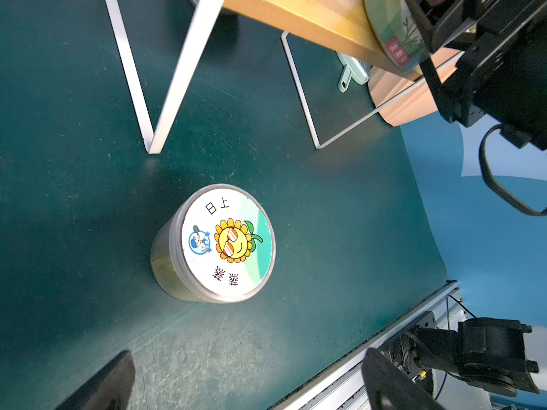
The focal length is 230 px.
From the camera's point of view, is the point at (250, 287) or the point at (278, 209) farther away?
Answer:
point at (278, 209)
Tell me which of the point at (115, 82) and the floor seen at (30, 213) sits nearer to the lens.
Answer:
floor seen at (30, 213)
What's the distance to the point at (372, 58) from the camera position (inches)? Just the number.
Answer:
8.1
